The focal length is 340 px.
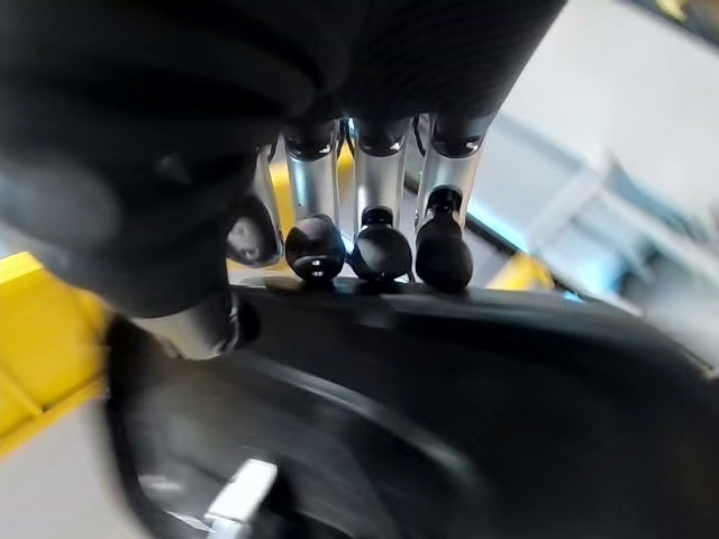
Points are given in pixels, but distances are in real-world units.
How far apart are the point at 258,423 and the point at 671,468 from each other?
10.8cm

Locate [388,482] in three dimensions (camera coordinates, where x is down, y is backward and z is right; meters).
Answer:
(0.058, -0.098, 0.012)

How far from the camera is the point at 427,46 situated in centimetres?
4.8

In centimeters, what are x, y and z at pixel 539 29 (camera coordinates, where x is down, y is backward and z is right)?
(-3.8, -5.1, 2.9)

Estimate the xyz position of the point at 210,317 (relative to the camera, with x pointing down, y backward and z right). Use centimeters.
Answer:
(0.7, -6.5, -2.7)

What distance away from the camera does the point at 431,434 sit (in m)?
0.092

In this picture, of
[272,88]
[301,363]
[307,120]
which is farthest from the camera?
[301,363]

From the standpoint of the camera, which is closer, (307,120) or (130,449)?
(307,120)

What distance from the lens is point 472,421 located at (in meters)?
0.090

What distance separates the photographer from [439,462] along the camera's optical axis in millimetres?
92

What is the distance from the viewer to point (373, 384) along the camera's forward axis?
95 mm

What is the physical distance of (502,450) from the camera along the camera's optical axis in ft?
0.289

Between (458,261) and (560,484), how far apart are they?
0.200 feet

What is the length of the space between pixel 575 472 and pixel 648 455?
16 millimetres

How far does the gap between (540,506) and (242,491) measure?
0.086 m

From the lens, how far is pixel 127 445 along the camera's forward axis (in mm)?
123

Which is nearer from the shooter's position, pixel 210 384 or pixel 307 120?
pixel 307 120

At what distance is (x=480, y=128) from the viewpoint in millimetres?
77

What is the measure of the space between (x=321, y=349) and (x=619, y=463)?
78 mm

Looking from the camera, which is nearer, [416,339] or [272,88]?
[272,88]

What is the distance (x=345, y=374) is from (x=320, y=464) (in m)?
0.031

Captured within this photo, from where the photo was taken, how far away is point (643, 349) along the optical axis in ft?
0.258

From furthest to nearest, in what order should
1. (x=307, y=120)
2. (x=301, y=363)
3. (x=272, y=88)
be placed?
(x=301, y=363), (x=307, y=120), (x=272, y=88)
